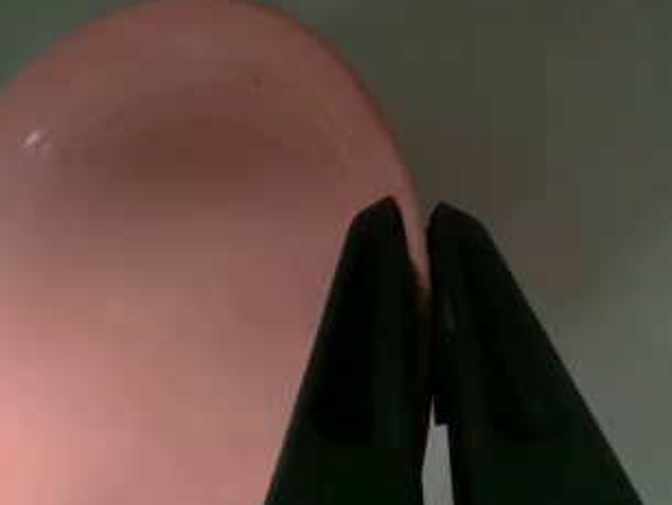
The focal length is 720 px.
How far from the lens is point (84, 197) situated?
0.580ft

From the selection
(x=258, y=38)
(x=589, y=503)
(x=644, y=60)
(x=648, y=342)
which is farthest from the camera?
(x=644, y=60)

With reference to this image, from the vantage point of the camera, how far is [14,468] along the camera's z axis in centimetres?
17.4

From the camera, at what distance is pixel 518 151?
22.4cm

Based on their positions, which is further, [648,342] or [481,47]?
[481,47]

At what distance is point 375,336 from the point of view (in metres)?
0.091

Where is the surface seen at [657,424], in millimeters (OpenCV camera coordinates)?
(78, 42, 172)

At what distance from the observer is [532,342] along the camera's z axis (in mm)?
88

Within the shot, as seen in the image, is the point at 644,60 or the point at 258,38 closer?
the point at 258,38

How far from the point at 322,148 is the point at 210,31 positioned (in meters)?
0.037

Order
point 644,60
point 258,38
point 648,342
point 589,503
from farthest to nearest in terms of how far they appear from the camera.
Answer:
1. point 644,60
2. point 648,342
3. point 258,38
4. point 589,503

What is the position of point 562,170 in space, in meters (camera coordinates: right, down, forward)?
(0.068, -0.025, 0.216)

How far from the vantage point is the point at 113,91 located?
0.558 ft

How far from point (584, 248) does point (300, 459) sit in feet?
0.480

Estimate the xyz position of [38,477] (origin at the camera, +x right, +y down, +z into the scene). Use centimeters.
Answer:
(-6.9, 5.2, 17.0)

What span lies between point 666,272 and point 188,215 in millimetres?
126

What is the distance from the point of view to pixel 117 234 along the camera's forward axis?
0.171 m

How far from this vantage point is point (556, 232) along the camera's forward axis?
0.673 feet

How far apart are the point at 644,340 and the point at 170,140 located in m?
0.127

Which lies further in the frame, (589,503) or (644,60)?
(644,60)

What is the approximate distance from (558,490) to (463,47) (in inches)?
8.22

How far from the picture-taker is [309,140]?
5.61 inches

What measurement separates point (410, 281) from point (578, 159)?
0.136 metres
